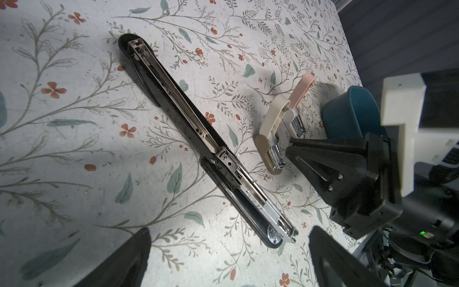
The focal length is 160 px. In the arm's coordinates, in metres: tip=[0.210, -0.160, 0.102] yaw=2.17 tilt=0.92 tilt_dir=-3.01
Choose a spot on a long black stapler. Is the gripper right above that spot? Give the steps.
Long black stapler: pixel (198, 139)
Spot straight below the gripper: (183, 221)
Error right in the picture ~ 0.003 m
Error up in the picture ~ 0.078 m
Picture right, in the arm's axes = (cos(yaw), sin(yaw)) = (cos(2.17), sin(2.17)) = (-0.564, 0.826)
Picture up, in the arm's axes = (-sin(yaw), cos(yaw)) = (-0.826, -0.564)
Move = error right * picture right + error up * picture up = 0.003 * (-0.564, 0.826) + 0.078 * (-0.826, -0.564) = (-0.066, -0.042) m
New position = tip + move = (0.210, -0.160) + (-0.066, -0.042) = (0.144, -0.202) m
Distance to move = sqrt((-0.066)**2 + (-0.042)**2) = 0.078 m
Lined up (within 0.02 m)? 0.078 >= 0.02, so no
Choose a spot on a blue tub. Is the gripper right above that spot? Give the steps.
Blue tub: pixel (352, 114)
Spot straight below the gripper: (183, 221)
Error right in the picture ~ 0.293 m
Error up in the picture ~ 0.165 m
Picture right, in the arm's axes = (cos(yaw), sin(yaw)) = (cos(2.17), sin(2.17)) = (-0.564, 0.826)
Picture up, in the arm's axes = (-sin(yaw), cos(yaw)) = (-0.826, -0.564)
Move = error right * picture right + error up * picture up = 0.293 * (-0.564, 0.826) + 0.165 * (-0.826, -0.564) = (-0.302, 0.149) m
New position = tip + move = (0.210, -0.160) + (-0.302, 0.149) = (-0.092, -0.011) m
Distance to move = sqrt((-0.302)**2 + 0.149**2) = 0.337 m
Lined up (within 0.02 m)? 0.337 >= 0.02, so no
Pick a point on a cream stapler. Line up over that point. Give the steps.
Cream stapler: pixel (273, 119)
Spot straight below the gripper: (183, 221)
Error right in the picture ~ 0.092 m
Error up in the picture ~ 0.112 m
Picture right, in the arm's axes = (cos(yaw), sin(yaw)) = (cos(2.17), sin(2.17)) = (-0.564, 0.826)
Picture up, in the arm's axes = (-sin(yaw), cos(yaw)) = (-0.826, -0.564)
Move = error right * picture right + error up * picture up = 0.092 * (-0.564, 0.826) + 0.112 * (-0.826, -0.564) = (-0.144, 0.013) m
New position = tip + move = (0.210, -0.160) + (-0.144, 0.013) = (0.066, -0.147) m
Distance to move = sqrt((-0.144)**2 + 0.013**2) = 0.145 m
Already lined up (within 0.02 m)? 0.145 >= 0.02, so no
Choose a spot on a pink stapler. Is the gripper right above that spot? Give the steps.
Pink stapler: pixel (302, 91)
Spot straight below the gripper: (183, 221)
Error right in the picture ~ 0.154 m
Error up in the picture ~ 0.169 m
Picture right, in the arm's axes = (cos(yaw), sin(yaw)) = (cos(2.17), sin(2.17)) = (-0.564, 0.826)
Picture up, in the arm's axes = (-sin(yaw), cos(yaw)) = (-0.826, -0.564)
Move = error right * picture right + error up * picture up = 0.154 * (-0.564, 0.826) + 0.169 * (-0.826, -0.564) = (-0.226, 0.032) m
New position = tip + move = (0.210, -0.160) + (-0.226, 0.032) = (-0.016, -0.128) m
Distance to move = sqrt((-0.226)**2 + 0.032**2) = 0.228 m
Lined up (within 0.02 m)? 0.228 >= 0.02, so no
